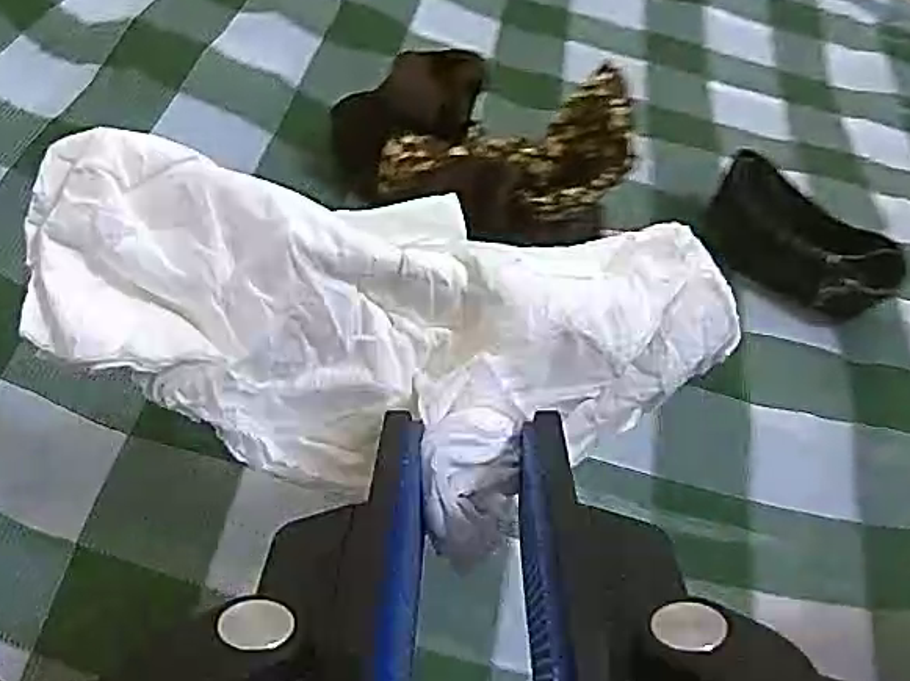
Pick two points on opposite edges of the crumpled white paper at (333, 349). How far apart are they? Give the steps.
Actual size ~ 8.8 cm
Edge pixels: (24, 296), (657, 406)
Size in the image = sqrt((657 - 24)**2 + (406 - 296)**2) = 642 px
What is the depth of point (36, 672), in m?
0.153
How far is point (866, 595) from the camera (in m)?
0.210
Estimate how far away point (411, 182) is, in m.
0.255
